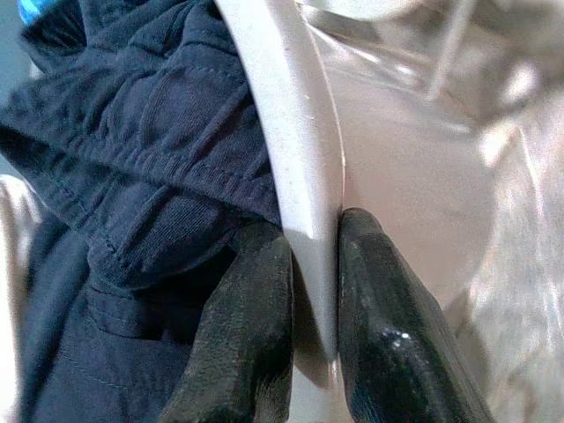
Question: For this image, determine the depth of point (x=254, y=196).
Answer: around 9.1 centimeters

Question: point (x=270, y=206) vs point (x=516, y=201), which is further away
Answer: point (x=516, y=201)

Question: What is the distance between the camera and point (x=35, y=150)?
Answer: around 12.3 centimeters

Question: From the camera, how far is point (x=163, y=109)?
Answer: around 9.9 centimeters

Question: which of point (x=141, y=325) and point (x=348, y=377) does the camera see from farther away
Answer: point (x=141, y=325)

